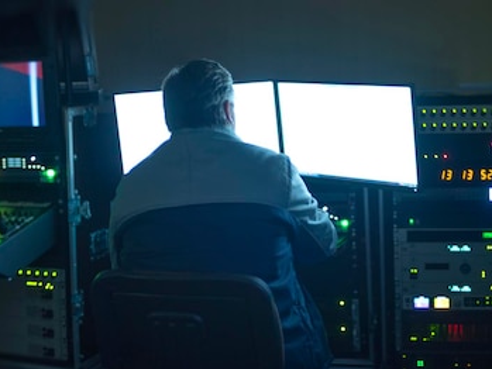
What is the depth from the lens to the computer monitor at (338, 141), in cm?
222.3
